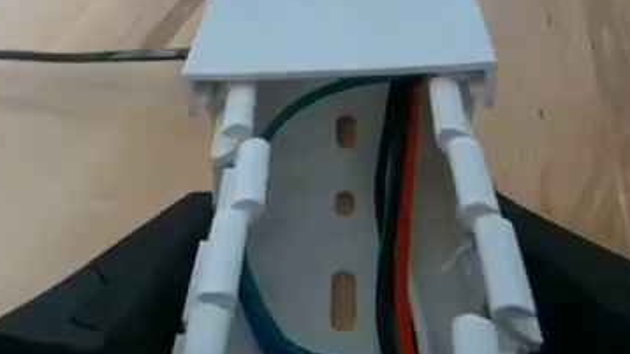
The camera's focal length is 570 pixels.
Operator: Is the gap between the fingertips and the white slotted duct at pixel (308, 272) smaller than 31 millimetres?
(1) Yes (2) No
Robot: (1)
